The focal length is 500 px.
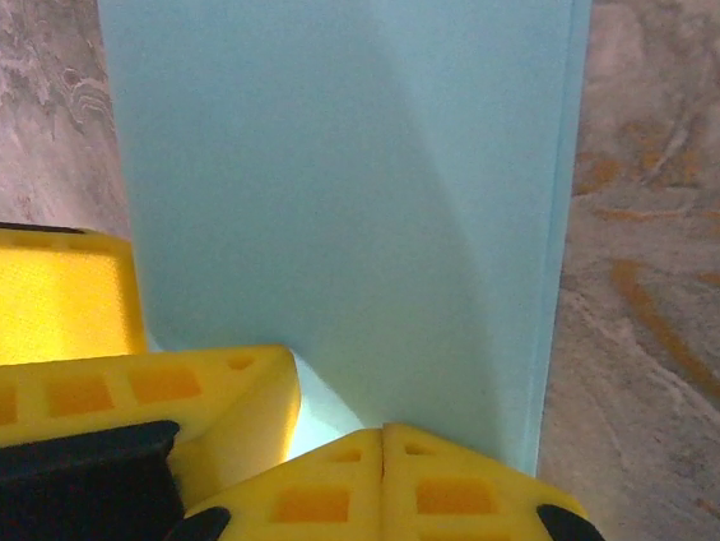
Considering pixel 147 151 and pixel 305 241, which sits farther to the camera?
pixel 147 151

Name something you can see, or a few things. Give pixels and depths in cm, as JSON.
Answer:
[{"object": "paper", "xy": [339, 148], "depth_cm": 8.1}]

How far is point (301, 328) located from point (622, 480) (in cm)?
5.9

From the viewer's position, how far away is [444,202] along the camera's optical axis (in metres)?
0.071

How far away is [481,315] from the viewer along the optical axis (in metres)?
0.071

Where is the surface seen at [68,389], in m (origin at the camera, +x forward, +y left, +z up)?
(0.071, 0.041, -0.017)

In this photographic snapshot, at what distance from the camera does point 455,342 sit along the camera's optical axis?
0.075m

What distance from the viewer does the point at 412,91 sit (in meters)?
0.070

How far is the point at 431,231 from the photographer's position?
73 millimetres

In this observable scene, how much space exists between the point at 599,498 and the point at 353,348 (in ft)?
0.145

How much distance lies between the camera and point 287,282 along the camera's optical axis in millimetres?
97

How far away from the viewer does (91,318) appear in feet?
0.427

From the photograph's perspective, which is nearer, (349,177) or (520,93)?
(520,93)

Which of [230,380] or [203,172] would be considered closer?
[230,380]

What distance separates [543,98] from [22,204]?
30.0 centimetres

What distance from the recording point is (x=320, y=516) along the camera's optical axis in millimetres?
73

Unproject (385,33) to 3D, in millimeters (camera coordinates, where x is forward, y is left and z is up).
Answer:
(71, -4, 34)

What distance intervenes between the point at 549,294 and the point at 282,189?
0.051 metres
